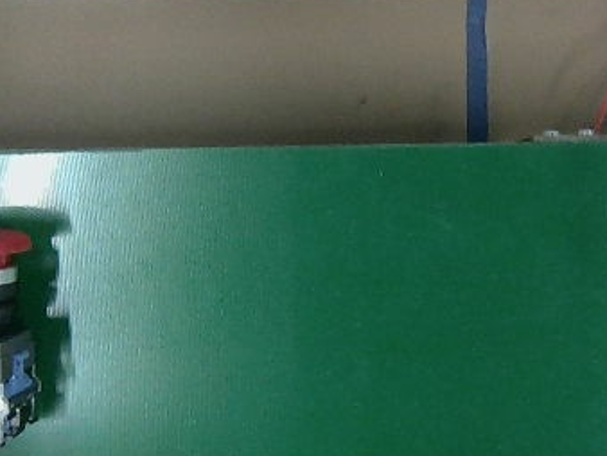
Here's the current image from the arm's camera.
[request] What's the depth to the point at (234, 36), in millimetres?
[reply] Approximately 409 millimetres
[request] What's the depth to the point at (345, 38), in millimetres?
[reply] Approximately 404 millimetres
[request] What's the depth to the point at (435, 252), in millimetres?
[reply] Approximately 333 millimetres
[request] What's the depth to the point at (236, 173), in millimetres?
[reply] Approximately 339 millimetres
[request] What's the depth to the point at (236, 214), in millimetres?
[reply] Approximately 340 millimetres
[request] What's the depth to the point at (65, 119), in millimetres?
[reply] Approximately 416 millimetres
